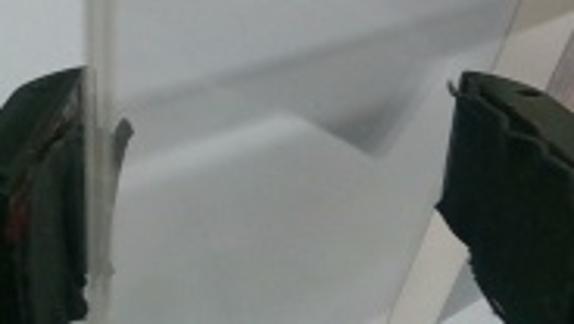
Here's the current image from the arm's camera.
Operator: which one closer to camera, the surface at (32, 45) or the surface at (566, 316)?
Robot: It's the surface at (566, 316).
Operator: Give the depth of the surface at (535, 241) relative to the camera. In centimeters, please.
Robot: The camera is 8.6 cm from the surface at (535, 241).
Operator: How far back from the lens is the surface at (88, 163)? In centimeters, please.
Robot: Looks like 8.4 cm.
